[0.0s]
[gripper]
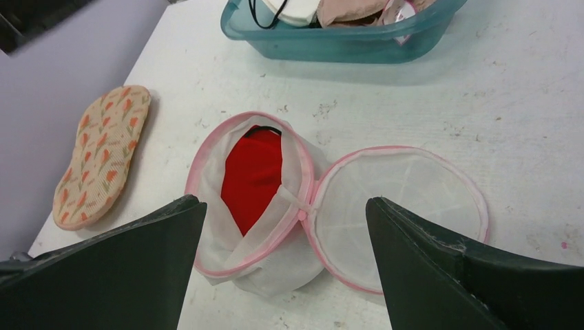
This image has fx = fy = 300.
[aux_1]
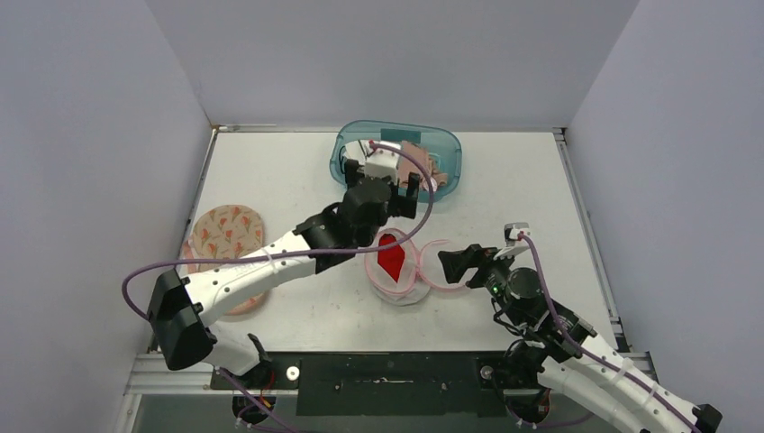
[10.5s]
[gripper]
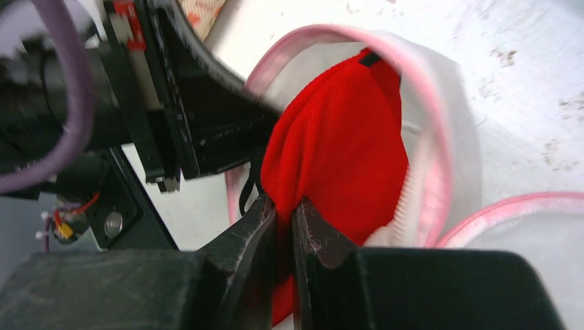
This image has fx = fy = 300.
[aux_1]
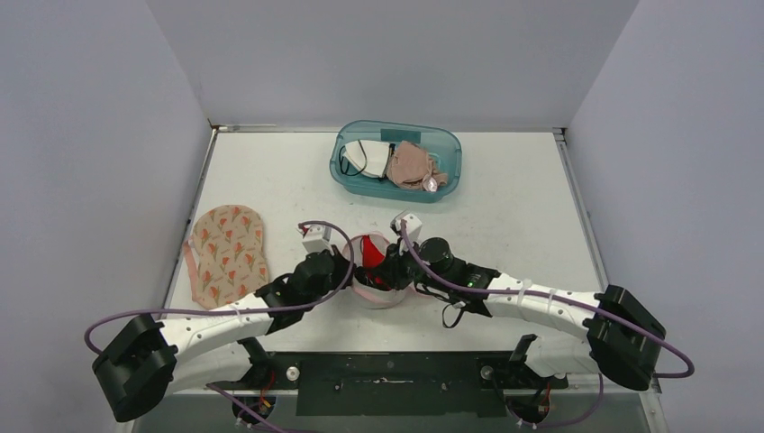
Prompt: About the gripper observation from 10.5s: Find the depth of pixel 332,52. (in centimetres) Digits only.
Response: 18.7

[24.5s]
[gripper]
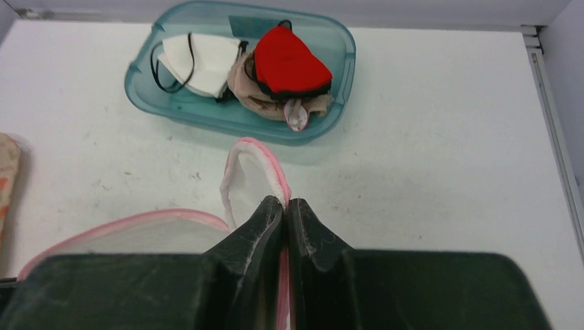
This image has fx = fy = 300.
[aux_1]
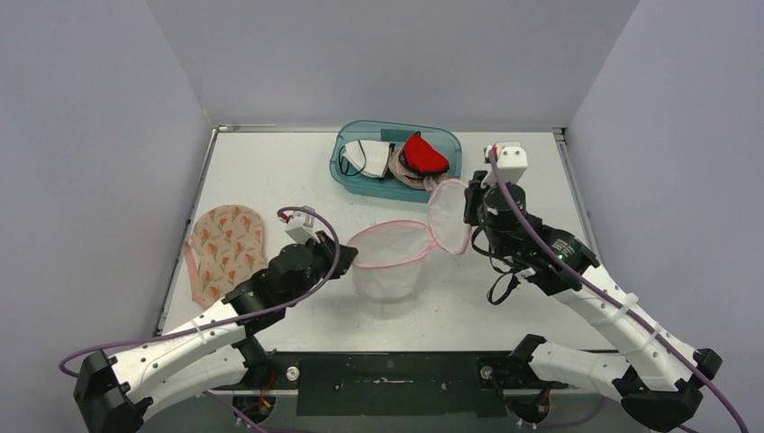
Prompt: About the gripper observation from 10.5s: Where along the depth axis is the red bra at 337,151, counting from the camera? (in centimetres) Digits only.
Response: 14.5

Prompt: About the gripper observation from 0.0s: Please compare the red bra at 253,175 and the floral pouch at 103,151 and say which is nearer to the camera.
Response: red bra

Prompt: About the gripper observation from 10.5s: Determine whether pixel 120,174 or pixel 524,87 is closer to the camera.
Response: pixel 524,87

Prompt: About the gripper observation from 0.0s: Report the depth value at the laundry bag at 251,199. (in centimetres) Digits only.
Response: 34.0

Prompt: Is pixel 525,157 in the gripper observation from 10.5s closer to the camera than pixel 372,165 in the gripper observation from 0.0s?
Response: yes

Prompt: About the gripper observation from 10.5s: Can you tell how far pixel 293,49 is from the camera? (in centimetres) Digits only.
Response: 18.9

